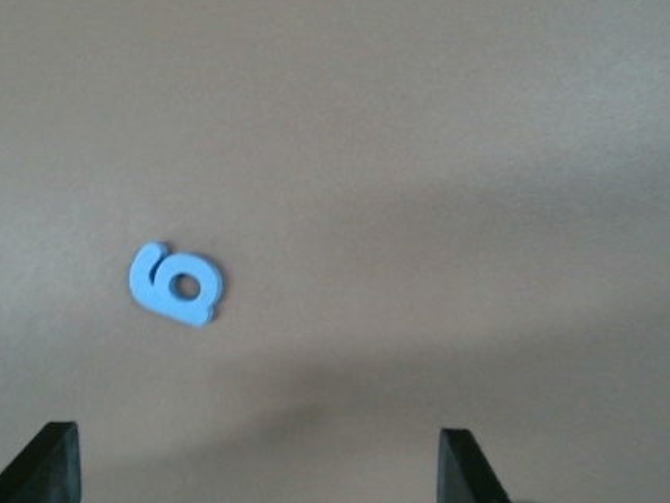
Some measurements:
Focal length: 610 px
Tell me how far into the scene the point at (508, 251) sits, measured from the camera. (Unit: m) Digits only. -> 0.230
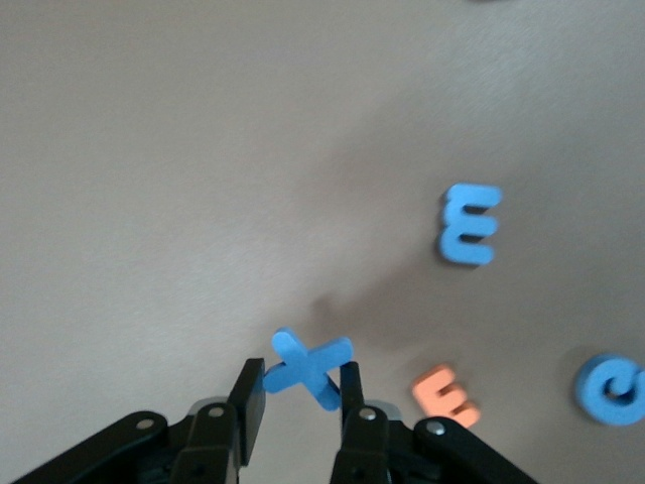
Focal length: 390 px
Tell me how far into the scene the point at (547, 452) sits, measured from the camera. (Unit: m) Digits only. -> 0.197
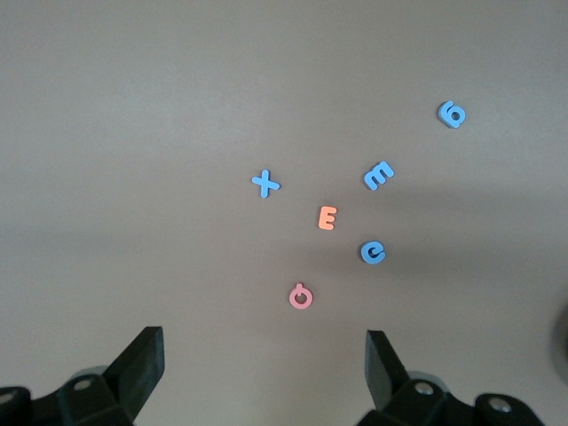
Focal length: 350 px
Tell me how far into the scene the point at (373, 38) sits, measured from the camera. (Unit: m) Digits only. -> 0.438
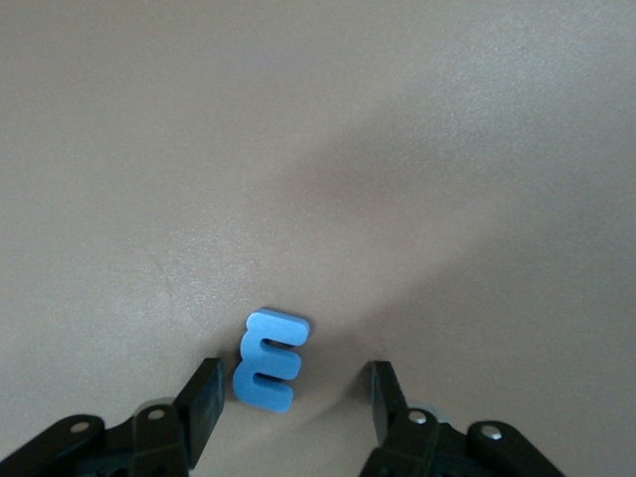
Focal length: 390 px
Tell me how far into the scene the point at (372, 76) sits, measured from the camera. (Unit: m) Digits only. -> 0.149
